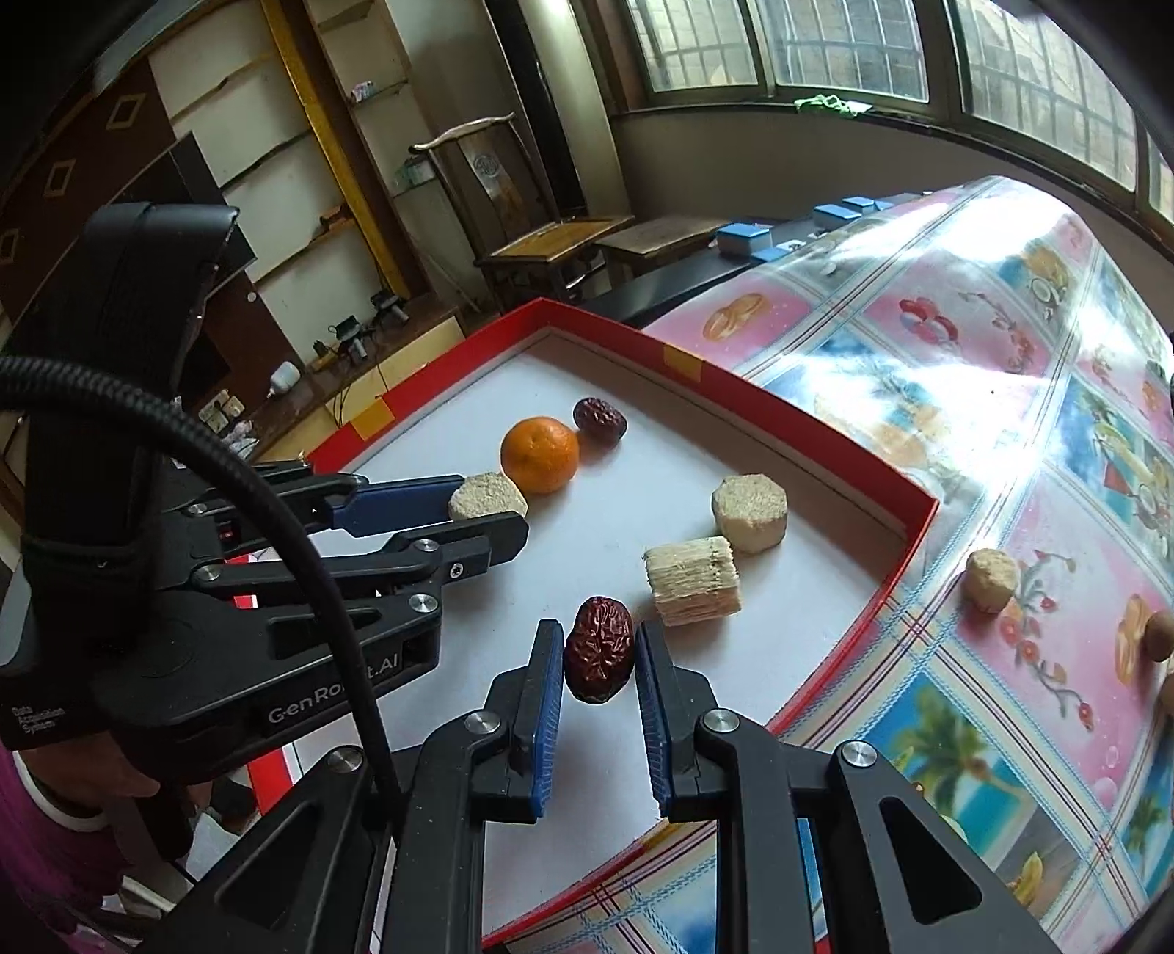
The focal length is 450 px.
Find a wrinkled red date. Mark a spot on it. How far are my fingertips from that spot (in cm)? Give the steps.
Where the fingertips would meet: pixel (594, 645), depth ~ 12.9 cm
Wrinkled red date: pixel (601, 647), depth ~ 11.3 cm
Forward = object depth - fingertip depth = 11.3 - 12.9 = -1.6 cm
Right of the fingertips ~ 0.2 cm
Down from the fingertips ~ -0.4 cm
Total distance = sqrt(forward**2 + right**2 + down**2) = sqrt((-1.6)**2 + 0.2**2 + (-0.4)**2) = 1.7 cm
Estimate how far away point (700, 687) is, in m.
0.092
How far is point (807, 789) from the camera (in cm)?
6.3
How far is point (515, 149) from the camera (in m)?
1.221
